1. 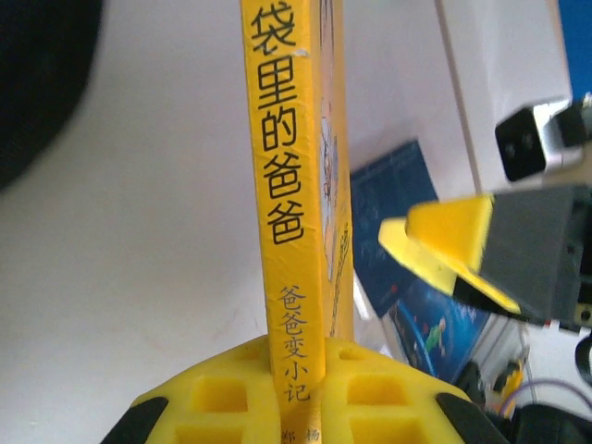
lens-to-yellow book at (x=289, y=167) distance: 6.3cm
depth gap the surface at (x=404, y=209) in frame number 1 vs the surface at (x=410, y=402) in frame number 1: 33.1cm
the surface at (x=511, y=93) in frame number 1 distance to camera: 55.4cm
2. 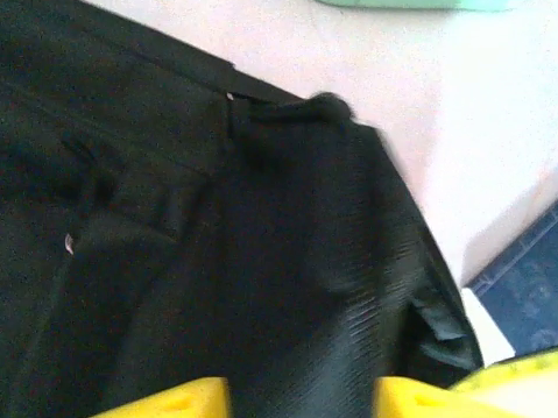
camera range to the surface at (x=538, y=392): 16.0cm
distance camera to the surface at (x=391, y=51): 38.1cm
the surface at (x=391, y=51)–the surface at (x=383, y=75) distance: 2.5cm
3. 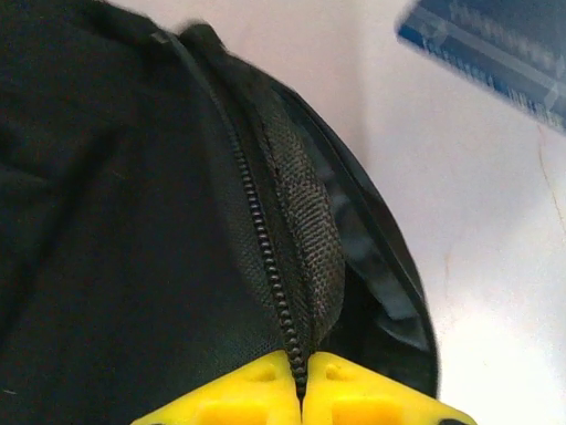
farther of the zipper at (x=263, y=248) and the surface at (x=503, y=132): The surface at (x=503, y=132)
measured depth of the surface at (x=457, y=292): 29.7cm
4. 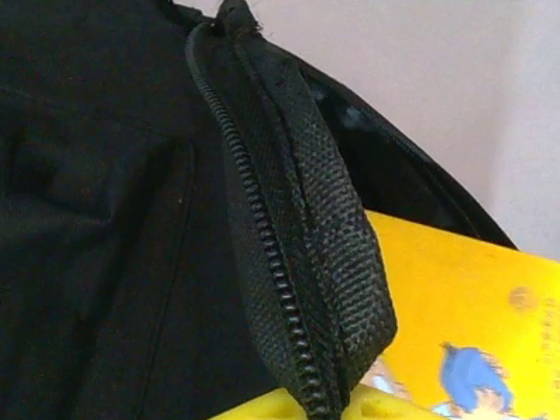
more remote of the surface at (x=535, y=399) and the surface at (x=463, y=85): The surface at (x=463, y=85)
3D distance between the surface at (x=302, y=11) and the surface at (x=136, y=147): 14.5cm
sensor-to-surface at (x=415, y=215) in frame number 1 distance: 17.2cm
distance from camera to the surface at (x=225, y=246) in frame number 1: 25.1cm
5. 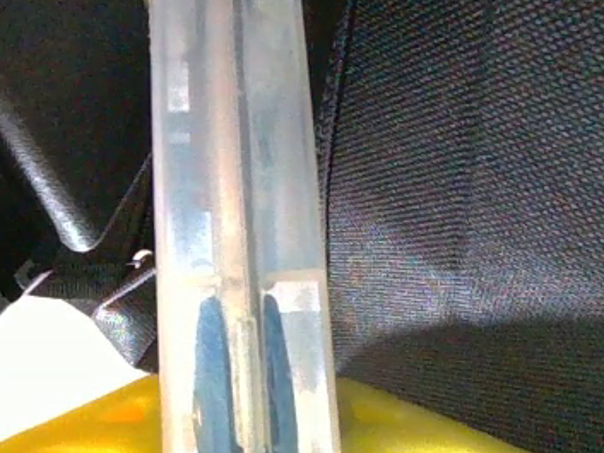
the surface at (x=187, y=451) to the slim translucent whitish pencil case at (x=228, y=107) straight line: 3.6cm
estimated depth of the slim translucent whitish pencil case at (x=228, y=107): 7.4cm
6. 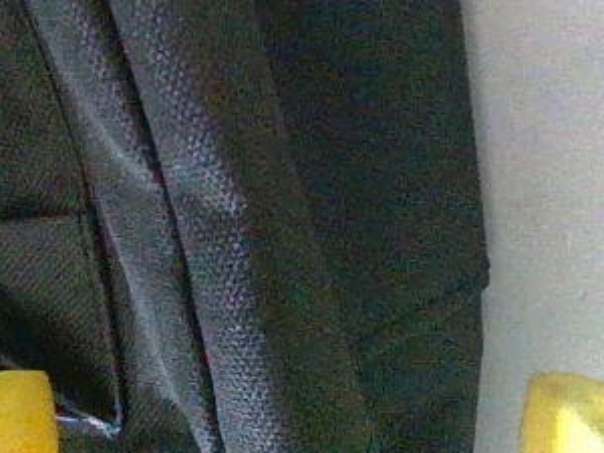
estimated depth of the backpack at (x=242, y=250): 9.1cm
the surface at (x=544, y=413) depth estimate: 9.0cm
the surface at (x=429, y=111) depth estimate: 13.8cm
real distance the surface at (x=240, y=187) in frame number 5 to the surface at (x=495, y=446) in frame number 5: 3.9cm
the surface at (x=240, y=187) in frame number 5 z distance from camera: 7.3cm
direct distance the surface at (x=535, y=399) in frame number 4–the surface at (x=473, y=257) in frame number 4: 5.4cm
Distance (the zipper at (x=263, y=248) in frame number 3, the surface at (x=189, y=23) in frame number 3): 24.5cm
